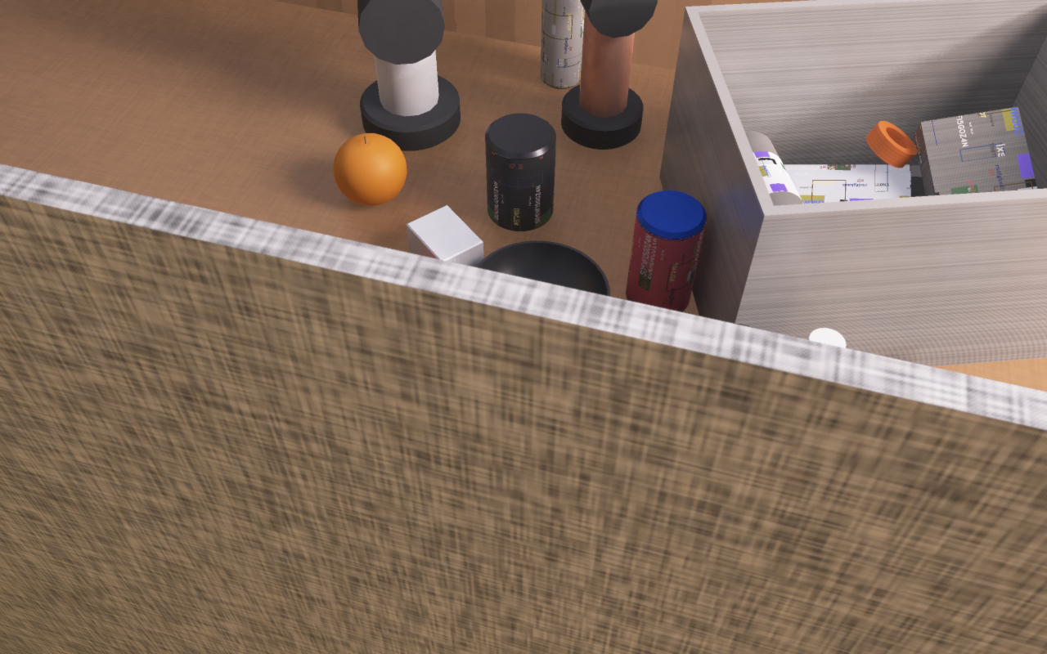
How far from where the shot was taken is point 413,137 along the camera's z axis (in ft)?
3.64

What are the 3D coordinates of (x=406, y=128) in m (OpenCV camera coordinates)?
(-0.136, -0.231, 1.101)

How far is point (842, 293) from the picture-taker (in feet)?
2.70

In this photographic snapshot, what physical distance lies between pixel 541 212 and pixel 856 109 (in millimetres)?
367

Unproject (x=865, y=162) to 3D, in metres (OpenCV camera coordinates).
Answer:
(0.398, -0.192, 1.101)

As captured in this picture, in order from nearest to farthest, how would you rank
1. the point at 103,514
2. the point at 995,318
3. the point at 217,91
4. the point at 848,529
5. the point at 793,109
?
the point at 848,529, the point at 103,514, the point at 995,318, the point at 793,109, the point at 217,91

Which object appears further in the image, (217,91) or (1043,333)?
(217,91)

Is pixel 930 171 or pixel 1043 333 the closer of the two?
pixel 1043 333

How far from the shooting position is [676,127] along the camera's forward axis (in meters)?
1.00

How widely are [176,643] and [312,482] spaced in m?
0.49

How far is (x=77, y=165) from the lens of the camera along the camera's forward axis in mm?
1108

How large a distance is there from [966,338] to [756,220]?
11.12 inches

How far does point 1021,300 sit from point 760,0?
2.305 ft

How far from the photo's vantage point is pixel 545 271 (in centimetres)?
98.4

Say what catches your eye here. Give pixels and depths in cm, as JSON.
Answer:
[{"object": "block", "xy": [444, 238], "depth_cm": 97.0}]

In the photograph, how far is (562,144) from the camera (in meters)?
1.14

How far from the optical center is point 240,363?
519mm

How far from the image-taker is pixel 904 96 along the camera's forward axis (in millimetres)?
1032
